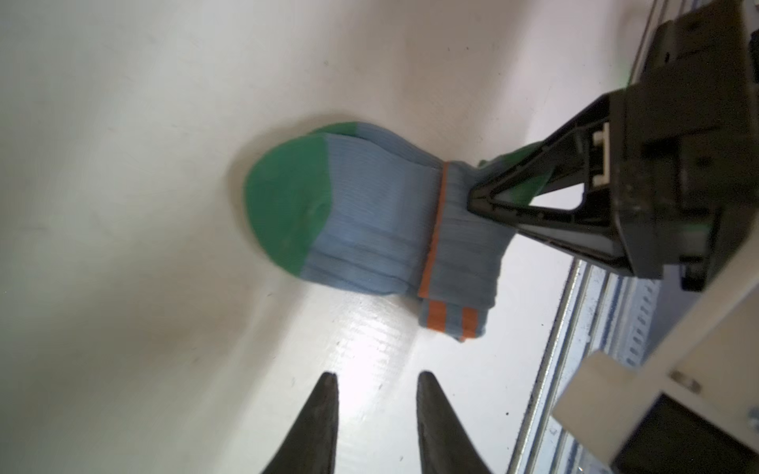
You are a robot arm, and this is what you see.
The distance from the gripper fingertips to the socks @ [370, 213] is what? Answer: Approximately 90 millimeters.
